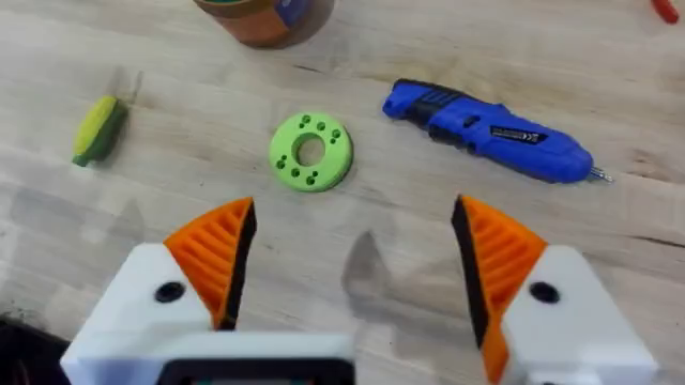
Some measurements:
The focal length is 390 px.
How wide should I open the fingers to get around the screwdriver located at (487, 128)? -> Probably around 0.050 meters.
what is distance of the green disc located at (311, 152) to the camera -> It's about 0.441 meters away.
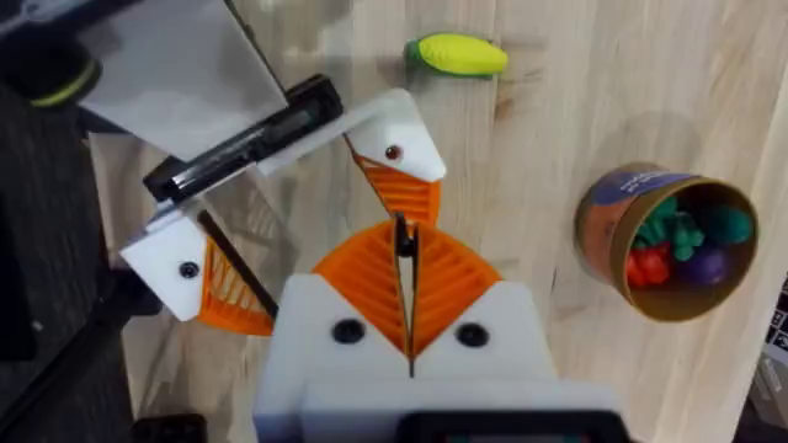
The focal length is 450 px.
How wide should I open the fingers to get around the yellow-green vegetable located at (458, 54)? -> Probably around 0.037 meters.
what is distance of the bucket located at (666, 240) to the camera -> It's about 0.431 meters away.
